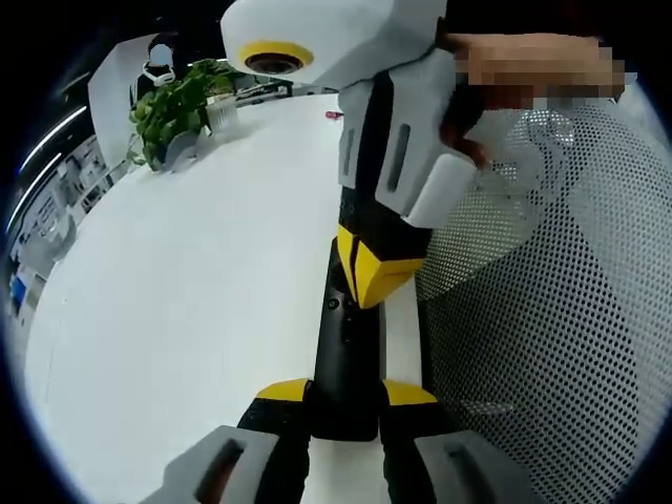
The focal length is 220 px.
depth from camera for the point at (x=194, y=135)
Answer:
0.375 metres
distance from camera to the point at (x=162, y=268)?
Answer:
0.189 metres
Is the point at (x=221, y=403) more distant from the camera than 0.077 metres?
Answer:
Yes
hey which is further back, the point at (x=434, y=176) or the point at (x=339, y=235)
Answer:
The point at (x=339, y=235)
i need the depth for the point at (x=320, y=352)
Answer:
0.131 metres
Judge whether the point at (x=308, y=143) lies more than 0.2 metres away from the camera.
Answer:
Yes
